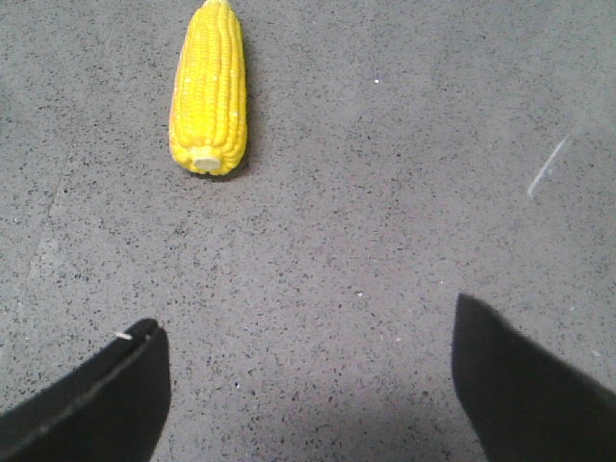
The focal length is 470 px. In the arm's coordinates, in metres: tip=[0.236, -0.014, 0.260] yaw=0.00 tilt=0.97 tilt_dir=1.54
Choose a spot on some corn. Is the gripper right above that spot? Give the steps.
Corn: pixel (208, 130)
Spot straight below the gripper: (303, 456)
Error right in the image ≈ -0.061 m
Error up in the image ≈ 0.180 m
Image right, in the arm's axes = (cos(yaw), sin(yaw)) = (cos(0.00), sin(0.00)) = (1.000, 0.000)
Image up, in the arm's axes = (-sin(yaw), cos(yaw)) = (0.000, 1.000)
Move = error right × image right + error up × image up = -0.061 × (1.000, 0.000) + 0.180 × (0.000, 1.000) = (-0.061, 0.180) m
Goal = tip + move = (0.236, -0.014) + (-0.061, 0.180) = (0.175, 0.166) m
Distance to move = √((-0.061)² + 0.180²) = 0.190 m
Lined up (within 0.02 m)? 0.190 ≥ 0.02, so no
